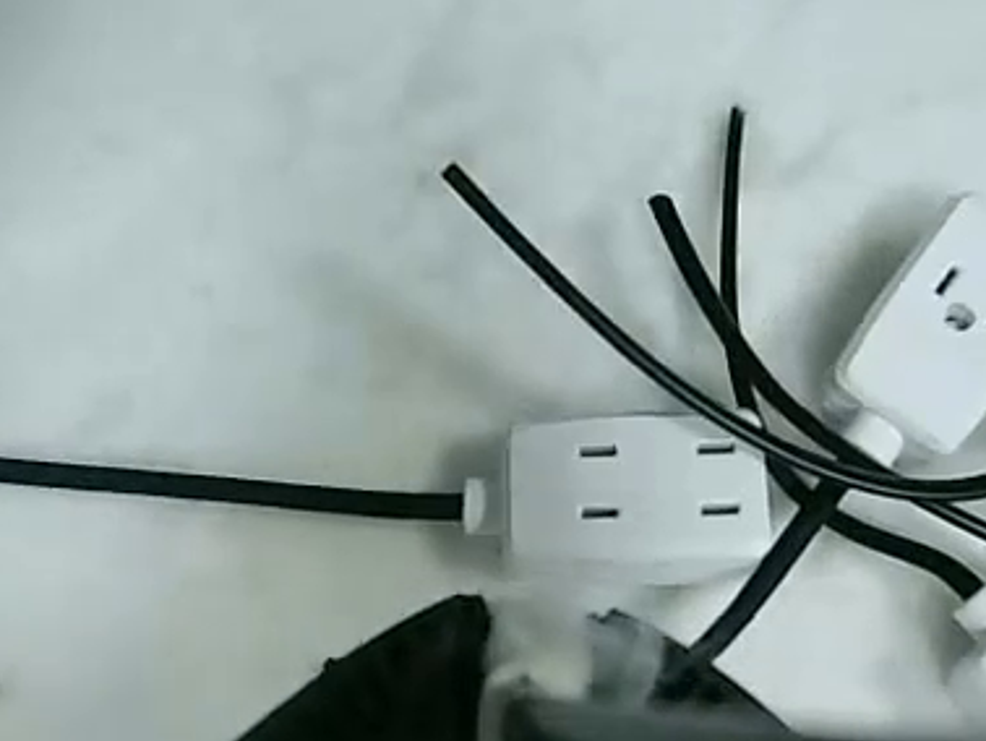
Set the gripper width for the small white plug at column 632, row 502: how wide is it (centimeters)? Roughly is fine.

That'd be about 3 centimetres.

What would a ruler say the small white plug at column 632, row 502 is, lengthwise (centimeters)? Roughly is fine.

Maybe 5 centimetres.

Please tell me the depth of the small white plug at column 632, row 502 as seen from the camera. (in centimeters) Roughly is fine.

I'd estimate 21 centimetres.

